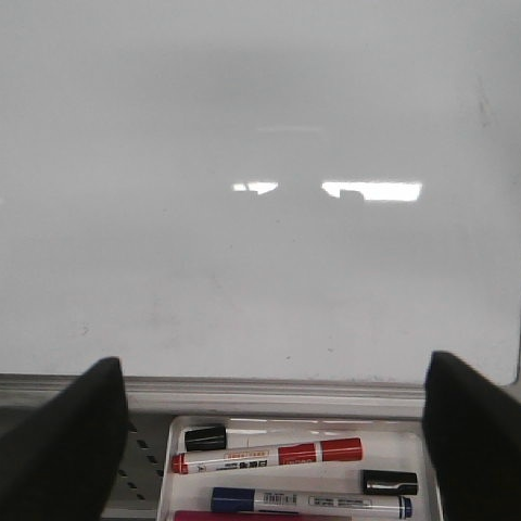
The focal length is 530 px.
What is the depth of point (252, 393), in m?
0.28
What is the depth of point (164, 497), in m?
0.27
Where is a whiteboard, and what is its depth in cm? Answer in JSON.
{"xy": [221, 189], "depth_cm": 26.1}
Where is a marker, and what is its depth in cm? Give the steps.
Position in the image: (346, 449)
Opposite edges: (171, 463), (362, 448)
Size in the image = √((362 - 171)² + (463 - 448)²) = 192 px
Real size ≈ 10.0 cm
Depth = focal length · real size / size in the image = 530 · 10.0 / 192 = 27.6 cm
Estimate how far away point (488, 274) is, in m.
0.27
